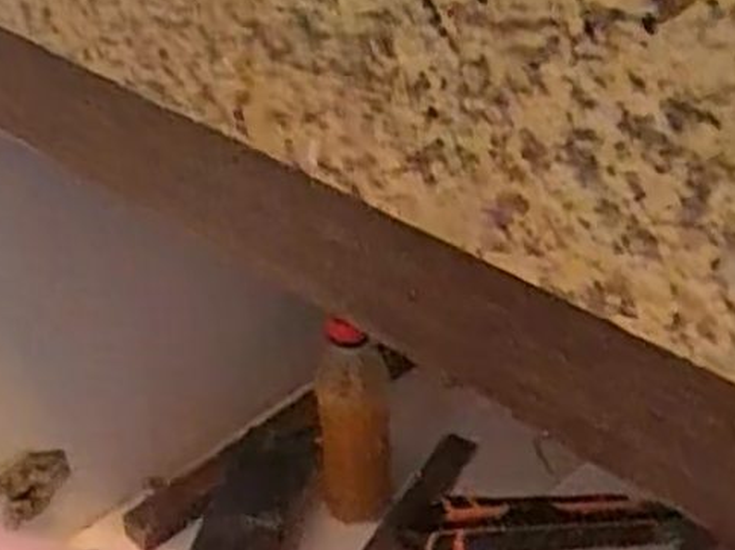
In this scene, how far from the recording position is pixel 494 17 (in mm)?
189

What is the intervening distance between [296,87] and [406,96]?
34 millimetres

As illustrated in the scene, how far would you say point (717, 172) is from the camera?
170mm

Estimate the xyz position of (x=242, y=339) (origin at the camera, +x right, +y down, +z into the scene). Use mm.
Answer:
(-109, 56, 976)

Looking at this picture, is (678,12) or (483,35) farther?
(483,35)

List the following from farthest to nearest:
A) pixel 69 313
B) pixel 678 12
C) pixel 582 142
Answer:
1. pixel 69 313
2. pixel 582 142
3. pixel 678 12

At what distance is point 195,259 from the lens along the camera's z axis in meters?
0.95

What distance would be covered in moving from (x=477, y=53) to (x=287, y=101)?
0.204ft

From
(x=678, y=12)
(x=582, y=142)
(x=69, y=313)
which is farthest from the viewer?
(x=69, y=313)

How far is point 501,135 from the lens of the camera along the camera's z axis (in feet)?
0.66

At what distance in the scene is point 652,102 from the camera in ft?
0.56

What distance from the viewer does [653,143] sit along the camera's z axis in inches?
6.94

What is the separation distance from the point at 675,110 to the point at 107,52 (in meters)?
0.17

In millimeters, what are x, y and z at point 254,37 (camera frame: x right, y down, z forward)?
(-25, -53, 242)

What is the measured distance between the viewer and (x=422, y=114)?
21.4cm

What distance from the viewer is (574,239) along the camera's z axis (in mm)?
200

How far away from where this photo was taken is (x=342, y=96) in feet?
0.76

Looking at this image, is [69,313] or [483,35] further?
[69,313]

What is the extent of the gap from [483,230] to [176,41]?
100 mm

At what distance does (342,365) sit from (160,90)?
460mm

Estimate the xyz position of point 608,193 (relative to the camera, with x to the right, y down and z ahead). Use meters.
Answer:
(0.043, -0.014, 0.189)

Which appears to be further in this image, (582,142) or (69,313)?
(69,313)

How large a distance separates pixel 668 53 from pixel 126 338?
873 millimetres
